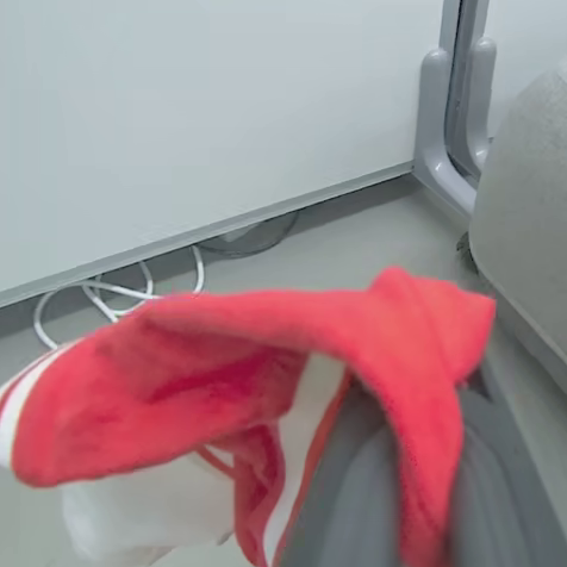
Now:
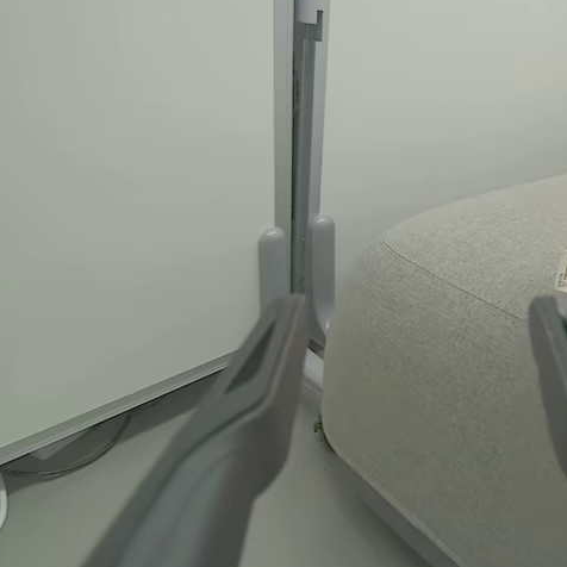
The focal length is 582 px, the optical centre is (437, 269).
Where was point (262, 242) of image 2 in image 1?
[425, 63]
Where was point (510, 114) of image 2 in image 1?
out of view
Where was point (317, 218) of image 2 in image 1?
[480, 41]
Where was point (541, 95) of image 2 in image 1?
out of view
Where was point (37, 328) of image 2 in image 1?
[230, 127]
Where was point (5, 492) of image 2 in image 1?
[201, 263]
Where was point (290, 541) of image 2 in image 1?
hidden
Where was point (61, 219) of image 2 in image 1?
[253, 25]
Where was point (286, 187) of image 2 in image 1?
[455, 6]
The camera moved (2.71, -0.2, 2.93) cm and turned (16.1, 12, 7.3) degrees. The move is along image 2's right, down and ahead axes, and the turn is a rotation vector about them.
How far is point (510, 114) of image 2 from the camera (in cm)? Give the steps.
Match in image 1: out of view, so can't triangulate
Depth ≈ 100.7 cm
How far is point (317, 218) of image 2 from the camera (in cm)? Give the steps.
Match in image 1: (480, 41)
Lens distortion: small
Corrected for the turn = (480, 41) rotated by (-16.1, -12, -7.3) degrees = (341, 218)
Parallax in x = 341 - 317 = 24 px
Pixels from centre = 341 - 437 = -96 px
Depth = (focal length * move right - pixels from centre * move ahead) / parallax = (582 * 2.71 - (-96) * 2.93) / 24 = (1577.22 - (-281.28)) / 24 = 1858.5 / 24 = 77.4 cm
